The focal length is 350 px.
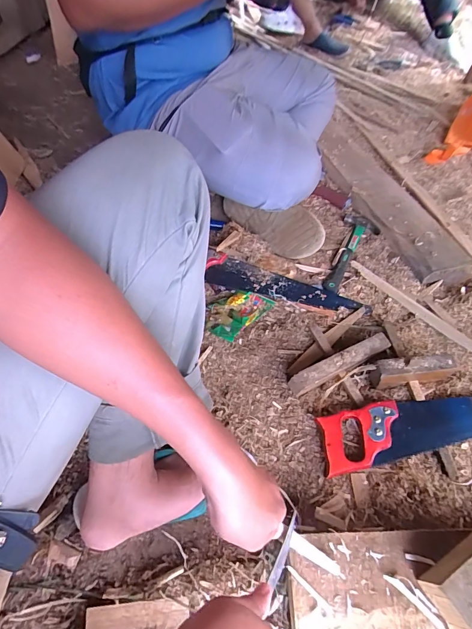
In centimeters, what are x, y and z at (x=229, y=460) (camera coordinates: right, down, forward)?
(-0.5, 11.9, 28.7)

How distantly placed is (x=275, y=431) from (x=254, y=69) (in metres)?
0.826

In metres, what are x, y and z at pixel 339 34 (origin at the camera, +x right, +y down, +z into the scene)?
(0.471, -1.273, 1.607)

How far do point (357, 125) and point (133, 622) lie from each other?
1.322m

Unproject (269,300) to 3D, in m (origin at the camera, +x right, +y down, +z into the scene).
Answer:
(0.070, -0.029, 0.732)

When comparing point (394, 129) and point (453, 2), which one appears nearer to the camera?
point (394, 129)

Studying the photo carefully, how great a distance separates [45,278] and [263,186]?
1.839 feet

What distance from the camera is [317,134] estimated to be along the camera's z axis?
1.054 m

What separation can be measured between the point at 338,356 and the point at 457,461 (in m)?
0.229

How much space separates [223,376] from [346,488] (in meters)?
0.264

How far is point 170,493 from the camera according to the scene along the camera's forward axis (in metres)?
0.461

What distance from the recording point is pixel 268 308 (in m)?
0.721

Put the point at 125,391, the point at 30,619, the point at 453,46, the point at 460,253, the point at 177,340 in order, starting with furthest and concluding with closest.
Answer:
the point at 453,46
the point at 460,253
the point at 30,619
the point at 177,340
the point at 125,391

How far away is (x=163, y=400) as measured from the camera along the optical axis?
0.888 feet

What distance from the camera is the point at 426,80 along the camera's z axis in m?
1.323

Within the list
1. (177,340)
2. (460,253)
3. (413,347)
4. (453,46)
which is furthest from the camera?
(453,46)

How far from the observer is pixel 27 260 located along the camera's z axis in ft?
0.766

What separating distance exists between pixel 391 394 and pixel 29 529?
535 millimetres

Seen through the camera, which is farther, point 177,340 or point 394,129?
point 394,129

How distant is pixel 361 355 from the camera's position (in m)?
0.603

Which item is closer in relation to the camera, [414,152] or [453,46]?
[414,152]

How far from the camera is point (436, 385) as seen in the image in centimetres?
60.9

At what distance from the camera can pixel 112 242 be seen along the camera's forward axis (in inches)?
12.46
